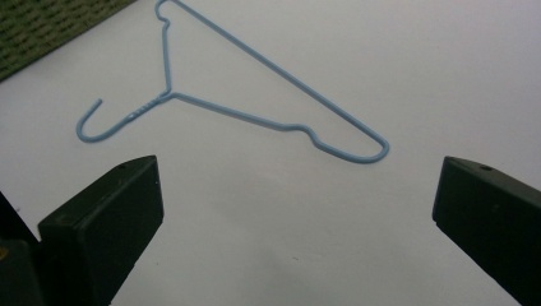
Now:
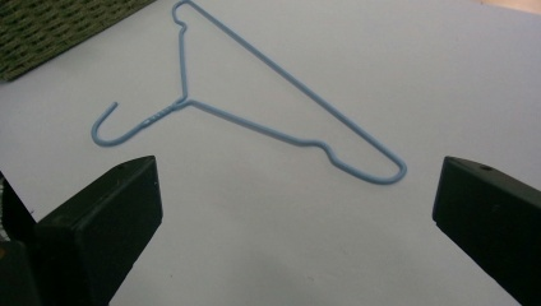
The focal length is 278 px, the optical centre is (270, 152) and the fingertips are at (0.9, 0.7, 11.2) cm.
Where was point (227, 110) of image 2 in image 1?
[211, 100]
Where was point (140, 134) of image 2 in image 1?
[125, 128]
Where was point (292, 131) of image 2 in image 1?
[275, 117]
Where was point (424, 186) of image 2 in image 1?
[407, 164]
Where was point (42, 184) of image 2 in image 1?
[28, 182]
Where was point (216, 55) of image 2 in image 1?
[199, 48]
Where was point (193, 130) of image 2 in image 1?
[177, 122]
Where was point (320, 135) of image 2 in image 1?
[303, 119]
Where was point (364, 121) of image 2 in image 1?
[346, 103]
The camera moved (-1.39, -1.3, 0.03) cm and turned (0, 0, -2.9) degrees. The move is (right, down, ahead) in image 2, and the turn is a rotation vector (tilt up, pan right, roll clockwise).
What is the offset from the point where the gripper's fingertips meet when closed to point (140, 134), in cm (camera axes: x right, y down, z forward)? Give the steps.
In image 1: (125, 128)
Lens distortion: small
Without the rotation = (125, 128) rotated by (0, 0, 2.9) degrees = (126, 121)
Disparity in x = 126 - 140 = -14 px
Pixels from centre = 126 - 270 = -144 px
Depth = (focal length * move right - pixels from centre * move ahead) / disparity = (278 * (-1.39) - (-144) * 0.03) / (-14) = (-386.42 - (-4.32)) / (-14) = -382.1 / (-14) = 27.3 cm
Right of the camera = (x - centre x) * depth / focal length = (140 - 270) * 27.3 / 278 = -12.8 cm
Down from the camera = (y - centre y) * depth / focal length = (134 - 152) * 27.3 / 278 = -1.8 cm
Offset = (right, down, depth) - fingertips = (-12.8, -1.8, 27.3) - (0.9, 0.7, 11.2) = (-13.7, -2.5, 16.1) cm
Is that point where the fingertips would close? no
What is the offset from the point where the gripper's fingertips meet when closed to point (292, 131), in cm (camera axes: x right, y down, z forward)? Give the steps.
In image 1: (275, 117)
Lens distortion: small
Without the rotation = (275, 117) rotated by (0, 0, 2.9) degrees = (277, 117)
Disparity in x = 277 - 292 = -15 px
Pixels from centre = 277 - 270 = 7 px
Depth = (focal length * move right - pixels from centre * move ahead) / disparity = (278 * (-1.39) - 7 * 0.03) / (-15) = (-386.42 - 0.21) / (-15) = -386.63 / (-15) = 25.8 cm
Right of the camera = (x - centre x) * depth / focal length = (292 - 270) * 25.8 / 278 = 2.0 cm
Down from the camera = (y - centre y) * depth / focal length = (131 - 152) * 25.8 / 278 = -1.9 cm
Offset = (right, down, depth) - fingertips = (2.0, -1.9, 25.8) - (0.9, 0.7, 11.2) = (1.1, -2.6, 14.6) cm
Is that point where the fingertips would close? no
